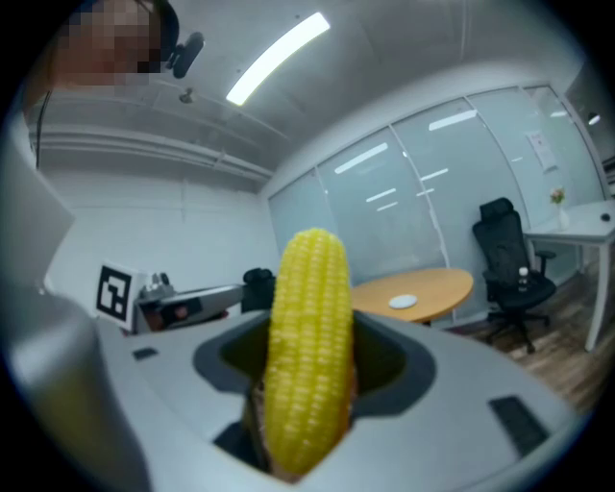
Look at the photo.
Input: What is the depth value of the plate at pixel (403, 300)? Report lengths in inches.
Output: 26.9
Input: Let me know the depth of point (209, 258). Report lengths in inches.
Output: 66.0
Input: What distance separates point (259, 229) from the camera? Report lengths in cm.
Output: 241.5
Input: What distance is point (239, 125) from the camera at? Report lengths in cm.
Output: 201.0
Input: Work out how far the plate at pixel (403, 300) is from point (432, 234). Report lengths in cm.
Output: 90.1
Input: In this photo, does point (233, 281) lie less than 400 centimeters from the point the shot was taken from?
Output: yes
